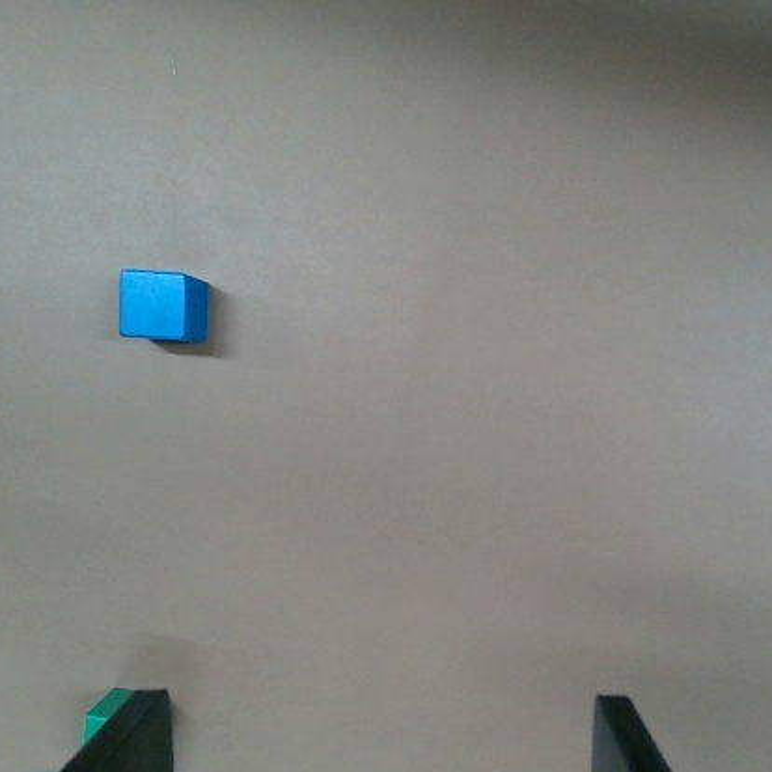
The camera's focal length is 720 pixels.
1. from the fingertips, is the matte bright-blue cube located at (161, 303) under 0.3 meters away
No.
